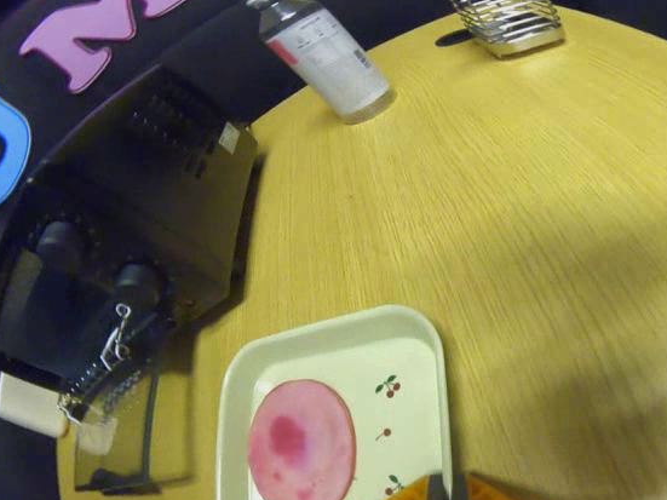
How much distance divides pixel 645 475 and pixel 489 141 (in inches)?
9.11

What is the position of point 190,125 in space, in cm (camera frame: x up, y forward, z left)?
(13.4, 33.4, 13.7)

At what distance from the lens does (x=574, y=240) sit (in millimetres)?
159

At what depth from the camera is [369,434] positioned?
0.546ft

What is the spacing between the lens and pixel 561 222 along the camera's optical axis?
0.557 ft

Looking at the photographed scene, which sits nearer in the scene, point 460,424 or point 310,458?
point 460,424

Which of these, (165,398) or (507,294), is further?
(165,398)

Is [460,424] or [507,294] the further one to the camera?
[507,294]

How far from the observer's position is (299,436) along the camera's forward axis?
189 mm

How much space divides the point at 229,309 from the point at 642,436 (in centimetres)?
29.8

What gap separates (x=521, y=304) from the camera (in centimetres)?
15.9

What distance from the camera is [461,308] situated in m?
0.179

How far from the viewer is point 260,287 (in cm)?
30.3

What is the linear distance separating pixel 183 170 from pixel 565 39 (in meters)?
0.348

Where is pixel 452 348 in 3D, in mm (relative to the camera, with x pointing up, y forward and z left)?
(-51, 170, -54)

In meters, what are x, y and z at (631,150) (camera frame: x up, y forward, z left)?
(0.072, 0.166, -0.152)

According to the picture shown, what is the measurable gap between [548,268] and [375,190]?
14.6 cm

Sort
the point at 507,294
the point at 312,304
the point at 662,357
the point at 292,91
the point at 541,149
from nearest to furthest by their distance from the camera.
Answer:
the point at 662,357 → the point at 507,294 → the point at 541,149 → the point at 312,304 → the point at 292,91

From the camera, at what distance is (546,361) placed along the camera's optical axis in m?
0.137

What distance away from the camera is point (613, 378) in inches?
4.51

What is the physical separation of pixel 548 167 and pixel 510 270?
7.8 centimetres

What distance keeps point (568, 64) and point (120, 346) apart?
1.419ft

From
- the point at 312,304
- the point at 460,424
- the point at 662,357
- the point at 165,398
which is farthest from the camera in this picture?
the point at 165,398
